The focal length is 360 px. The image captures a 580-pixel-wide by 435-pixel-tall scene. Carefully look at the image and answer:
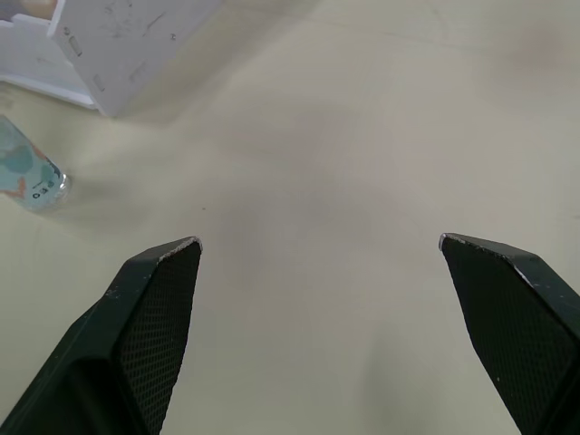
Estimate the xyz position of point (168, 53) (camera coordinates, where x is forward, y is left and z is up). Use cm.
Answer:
(28.0, 9.7, 12.7)

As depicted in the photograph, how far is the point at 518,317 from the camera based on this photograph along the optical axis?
68 mm

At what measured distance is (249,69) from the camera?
0.26m

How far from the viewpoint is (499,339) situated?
74 mm

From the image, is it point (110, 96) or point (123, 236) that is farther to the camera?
point (110, 96)

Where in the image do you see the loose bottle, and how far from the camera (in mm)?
[28, 177], 194 mm

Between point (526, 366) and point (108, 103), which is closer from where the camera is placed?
point (526, 366)

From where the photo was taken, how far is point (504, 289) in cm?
7.2

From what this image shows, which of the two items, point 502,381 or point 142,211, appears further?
point 142,211

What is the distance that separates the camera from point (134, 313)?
0.199 feet

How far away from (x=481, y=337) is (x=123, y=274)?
79mm

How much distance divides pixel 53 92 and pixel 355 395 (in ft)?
0.91

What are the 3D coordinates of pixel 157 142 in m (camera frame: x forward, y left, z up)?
(0.232, 0.087, 0.046)

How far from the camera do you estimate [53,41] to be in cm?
20.0

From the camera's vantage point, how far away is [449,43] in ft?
0.85

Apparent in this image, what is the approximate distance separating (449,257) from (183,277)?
7.0 centimetres

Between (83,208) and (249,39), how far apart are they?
0.18m

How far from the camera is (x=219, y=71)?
10.45 inches
